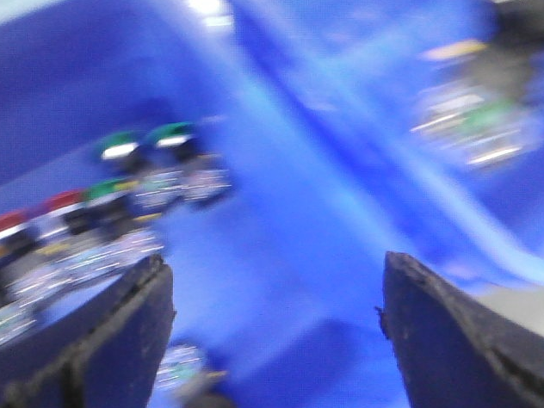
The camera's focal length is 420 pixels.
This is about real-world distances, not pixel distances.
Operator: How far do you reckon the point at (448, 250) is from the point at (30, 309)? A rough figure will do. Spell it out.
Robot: Three hundred three millimetres
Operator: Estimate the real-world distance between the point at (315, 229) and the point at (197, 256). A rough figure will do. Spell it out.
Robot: One hundred thirty-five millimetres
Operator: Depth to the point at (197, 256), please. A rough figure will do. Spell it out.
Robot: Three hundred seventy-six millimetres
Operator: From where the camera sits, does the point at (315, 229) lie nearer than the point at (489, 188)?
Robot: Yes
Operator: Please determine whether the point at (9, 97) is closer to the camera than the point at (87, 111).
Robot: Yes
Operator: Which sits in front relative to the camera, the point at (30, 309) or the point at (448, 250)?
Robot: The point at (448, 250)
